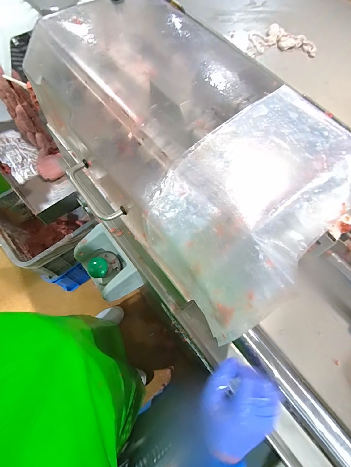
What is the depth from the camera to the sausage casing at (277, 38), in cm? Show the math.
Edges: (247, 48), (316, 49)
Real span across the line of sight ~ 13.1 cm
Apparent span = sqrt((316 - 247)**2 + (49 - 48)**2) = 69 px
Focal length ~ 240 px
Depth = focal length * real span / apparent span = 240 * 13.1 / 69 = 45.6 cm
